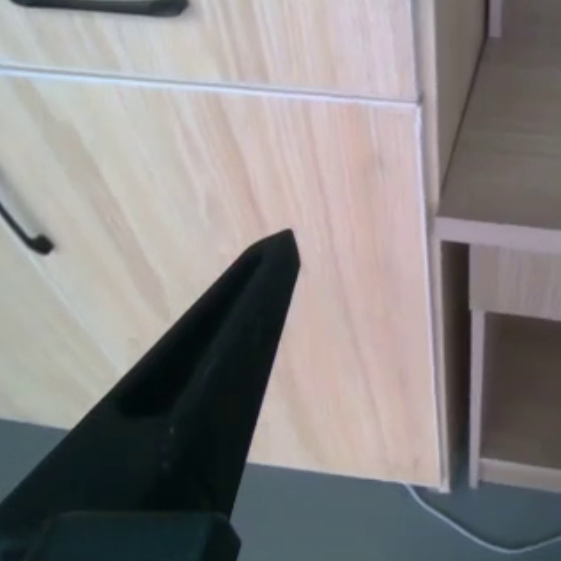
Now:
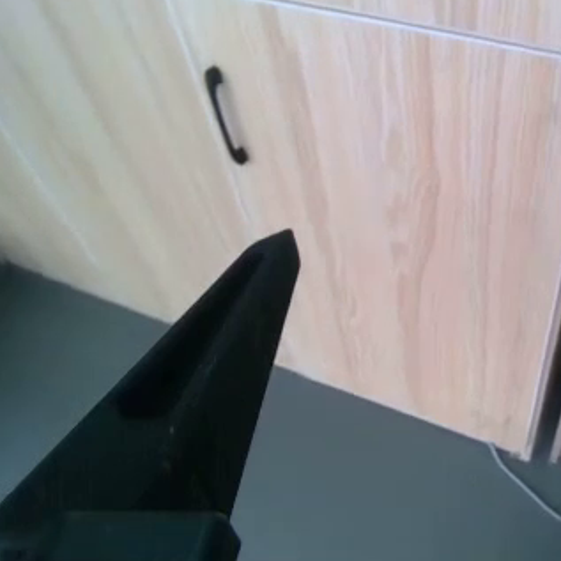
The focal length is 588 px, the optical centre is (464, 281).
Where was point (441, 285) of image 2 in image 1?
[308, 346]
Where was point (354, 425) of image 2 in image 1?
[257, 494]
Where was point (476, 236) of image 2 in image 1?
[331, 293]
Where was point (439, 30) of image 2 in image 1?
[228, 87]
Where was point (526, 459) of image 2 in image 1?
[445, 491]
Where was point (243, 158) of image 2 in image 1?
[46, 246]
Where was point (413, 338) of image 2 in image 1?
[295, 400]
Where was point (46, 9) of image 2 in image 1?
out of view
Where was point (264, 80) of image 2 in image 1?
[43, 160]
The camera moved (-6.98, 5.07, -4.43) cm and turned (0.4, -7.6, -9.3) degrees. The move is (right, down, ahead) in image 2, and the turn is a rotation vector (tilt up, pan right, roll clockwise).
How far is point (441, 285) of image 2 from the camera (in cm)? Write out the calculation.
In image 1: (308, 346)
Lens distortion: small
With the camera's turn undone = (308, 346) rotated by (-0.4, 7.6, 9.3) degrees = (380, 329)
Shift in x = 380 - 441 = -61 px
Pixels from centre = 380 - 464 = -84 px
Depth = (focal length * move right - pixels from centre * move ahead) / shift = (588 * (-6.98) - (-84) * (-4.43)) / (-61) = (-4104.24 - 372.12) / (-61) = -4476.36 / (-61) = 73.4 cm
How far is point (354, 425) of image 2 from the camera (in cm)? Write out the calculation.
In image 1: (257, 494)
Lens distortion: small
With the camera's turn undone = (257, 494) rotated by (-0.4, 7.6, 9.3) degrees = (310, 461)
Shift in x = 310 - 354 = -44 px
Pixels from centre = 310 - 464 = -154 px
Depth = (focal length * move right - pixels from centre * move ahead) / shift = (588 * (-6.98) - (-154) * (-4.43)) / (-44) = (-4104.24 - 682.22) / (-44) = -4786.46 / (-44) = 108.8 cm
